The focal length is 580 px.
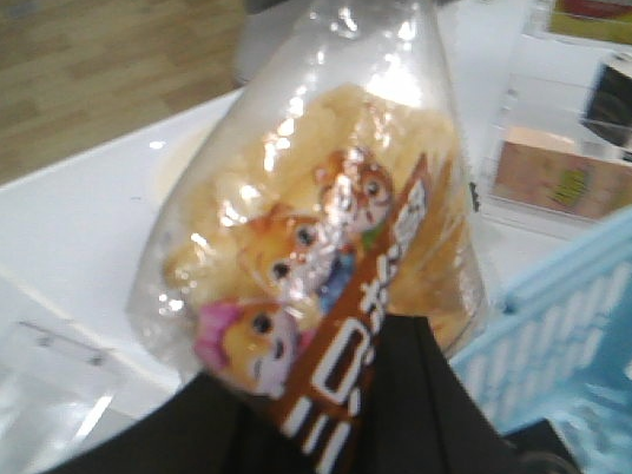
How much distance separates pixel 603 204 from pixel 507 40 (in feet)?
1.12

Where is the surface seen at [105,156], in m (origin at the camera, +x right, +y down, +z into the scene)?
(-0.251, -0.097, 0.704)

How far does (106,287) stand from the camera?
57.9cm

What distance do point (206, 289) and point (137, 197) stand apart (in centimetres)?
59.8

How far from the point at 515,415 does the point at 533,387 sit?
0.03 metres

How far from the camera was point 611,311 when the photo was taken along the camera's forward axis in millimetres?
393

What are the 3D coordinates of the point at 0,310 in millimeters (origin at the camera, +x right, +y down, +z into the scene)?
(-298, 70, 567)

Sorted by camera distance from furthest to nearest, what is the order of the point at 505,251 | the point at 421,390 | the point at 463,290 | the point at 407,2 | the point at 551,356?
the point at 505,251 → the point at 551,356 → the point at 463,290 → the point at 407,2 → the point at 421,390

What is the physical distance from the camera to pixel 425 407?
8.4 centimetres

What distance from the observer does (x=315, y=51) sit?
115 millimetres

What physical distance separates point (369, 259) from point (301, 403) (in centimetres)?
2.4

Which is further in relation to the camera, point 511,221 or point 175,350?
point 511,221

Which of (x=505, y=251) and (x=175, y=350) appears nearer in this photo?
(x=175, y=350)

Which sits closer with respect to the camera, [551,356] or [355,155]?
[355,155]

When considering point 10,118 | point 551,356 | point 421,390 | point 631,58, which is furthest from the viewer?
point 10,118

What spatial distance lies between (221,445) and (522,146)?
517 mm

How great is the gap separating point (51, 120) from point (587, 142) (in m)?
1.99

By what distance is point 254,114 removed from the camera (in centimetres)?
11.1

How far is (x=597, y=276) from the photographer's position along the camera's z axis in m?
0.34

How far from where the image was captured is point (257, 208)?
94 millimetres

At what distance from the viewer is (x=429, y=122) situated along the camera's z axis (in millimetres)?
107

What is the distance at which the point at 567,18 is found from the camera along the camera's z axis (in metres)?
0.52

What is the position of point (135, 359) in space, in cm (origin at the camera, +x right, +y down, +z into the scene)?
(-16.0, 10.8, 52.5)
